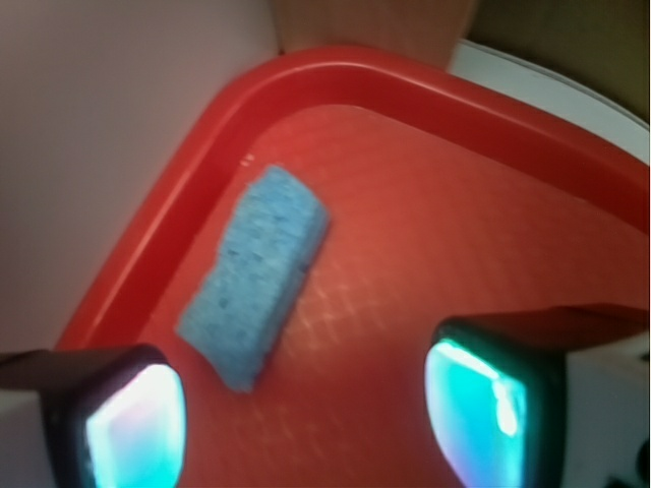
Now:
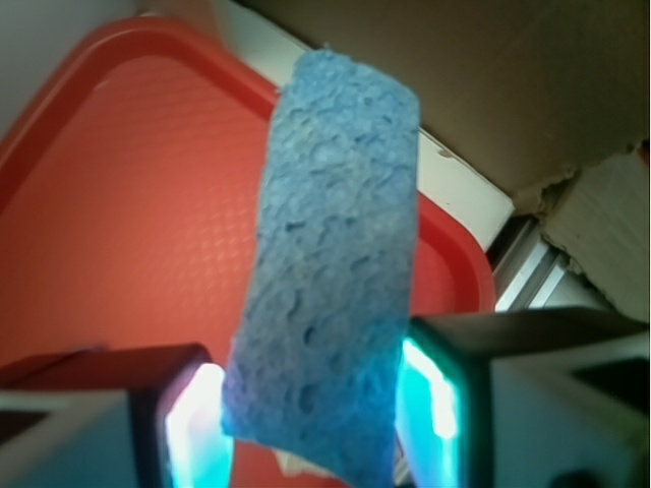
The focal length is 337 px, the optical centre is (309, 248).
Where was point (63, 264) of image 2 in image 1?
[231, 475]
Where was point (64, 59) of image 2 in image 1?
[187, 129]
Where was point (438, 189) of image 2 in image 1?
out of view
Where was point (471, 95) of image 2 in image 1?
out of view
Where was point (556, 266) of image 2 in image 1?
out of view
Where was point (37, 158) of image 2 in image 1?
[158, 292]
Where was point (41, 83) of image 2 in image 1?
[155, 172]
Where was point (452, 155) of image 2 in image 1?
out of view
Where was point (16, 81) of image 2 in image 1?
[117, 170]
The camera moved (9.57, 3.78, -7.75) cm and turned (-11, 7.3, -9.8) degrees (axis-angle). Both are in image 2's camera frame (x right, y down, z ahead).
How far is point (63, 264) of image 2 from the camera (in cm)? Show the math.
Same point in image 1: (231, 475)
Lens distortion: too large to triangulate
Depth by eye ≈ 19.2 cm
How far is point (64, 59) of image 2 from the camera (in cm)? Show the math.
Same point in image 1: (187, 129)
Lens distortion: too large to triangulate
Depth by eye ≈ 18.4 cm
